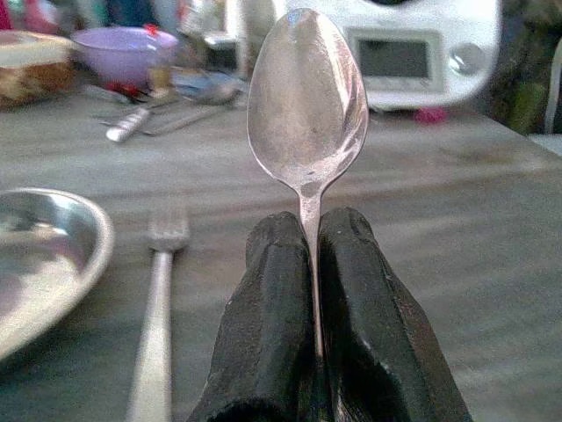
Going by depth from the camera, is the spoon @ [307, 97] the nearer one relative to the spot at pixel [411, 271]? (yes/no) yes
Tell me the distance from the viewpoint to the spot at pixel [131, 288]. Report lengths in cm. 18.6 cm
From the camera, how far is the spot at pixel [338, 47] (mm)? 125 mm
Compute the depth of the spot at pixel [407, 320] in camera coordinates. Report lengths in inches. 2.4 in
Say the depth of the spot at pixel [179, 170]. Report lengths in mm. 303 mm
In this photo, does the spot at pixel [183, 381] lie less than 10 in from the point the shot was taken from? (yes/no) yes
